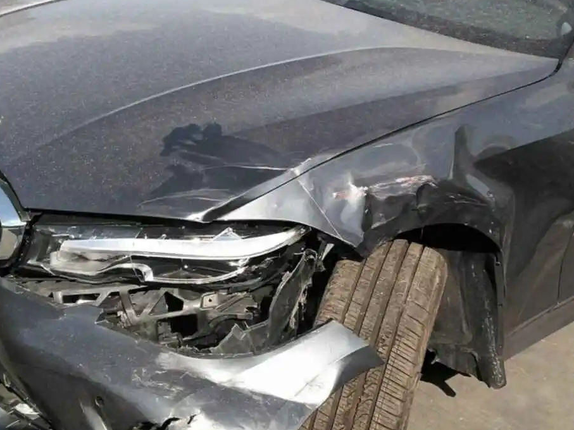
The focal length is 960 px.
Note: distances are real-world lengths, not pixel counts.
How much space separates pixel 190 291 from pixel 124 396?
0.27 metres

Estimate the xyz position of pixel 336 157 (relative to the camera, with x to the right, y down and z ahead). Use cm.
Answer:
(11, -13, 220)

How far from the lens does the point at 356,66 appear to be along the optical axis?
2661 mm

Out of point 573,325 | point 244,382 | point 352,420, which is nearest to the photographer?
point 244,382

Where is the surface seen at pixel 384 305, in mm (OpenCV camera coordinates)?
(235, 219, 2319)

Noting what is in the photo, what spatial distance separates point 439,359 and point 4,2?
6.28 ft

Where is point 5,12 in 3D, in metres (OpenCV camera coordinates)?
(-0.93, -0.67, 3.18)

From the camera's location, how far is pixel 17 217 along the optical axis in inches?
82.7

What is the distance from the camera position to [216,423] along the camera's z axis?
77.1 inches

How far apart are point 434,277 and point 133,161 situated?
2.67 feet

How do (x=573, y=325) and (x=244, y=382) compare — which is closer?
(x=244, y=382)

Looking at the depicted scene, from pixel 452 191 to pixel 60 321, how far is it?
981 millimetres

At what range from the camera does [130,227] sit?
6.78ft

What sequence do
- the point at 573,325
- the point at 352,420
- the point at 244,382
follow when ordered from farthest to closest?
the point at 573,325 → the point at 352,420 → the point at 244,382

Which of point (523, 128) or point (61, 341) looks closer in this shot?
point (61, 341)

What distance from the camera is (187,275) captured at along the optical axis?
2.06 metres

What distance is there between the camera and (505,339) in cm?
281

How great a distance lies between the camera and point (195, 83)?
248 centimetres

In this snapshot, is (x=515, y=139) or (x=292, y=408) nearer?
(x=292, y=408)

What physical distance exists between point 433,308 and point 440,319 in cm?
30

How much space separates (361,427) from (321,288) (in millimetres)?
361

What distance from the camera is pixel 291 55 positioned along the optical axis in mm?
2703

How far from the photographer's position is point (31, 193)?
6.89 feet
